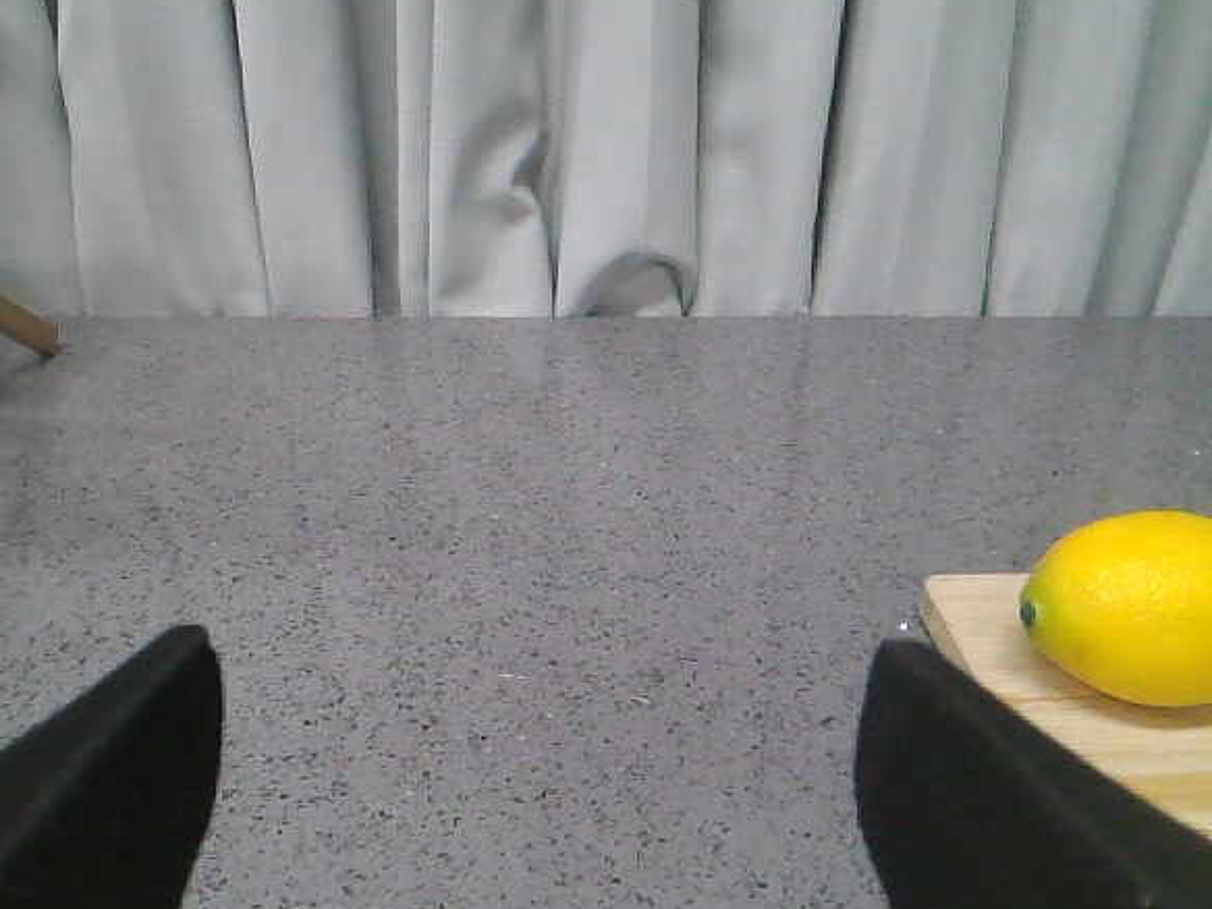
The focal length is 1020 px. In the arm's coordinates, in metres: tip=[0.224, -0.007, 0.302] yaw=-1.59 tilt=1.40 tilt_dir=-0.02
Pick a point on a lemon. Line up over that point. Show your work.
Lemon: pixel (1123, 607)
Going straight down, the gripper lands: below the image
Offset right in the image ≈ 0.193 m
Offset up in the image ≈ 0.174 m
Image right, in the arm's axes = (cos(yaw), sin(yaw)) = (cos(-1.59), sin(-1.59)) = (-0.019, -1.000)
Image up, in the arm's axes = (-sin(yaw), cos(yaw)) = (1.000, -0.019)
Move = offset right × image right + offset up × image up = 0.193 × (-0.019, -1.000) + 0.174 × (1.000, -0.019) = (0.170, -0.196) m
Target = tip + move = (0.224, -0.007) + (0.170, -0.196) = (0.394, -0.203) m
Distance to move = √(0.170² + (-0.196)²) = 0.259 m
Lined up to begin with (within 0.02 m)? 0.259 ≥ 0.02, so no
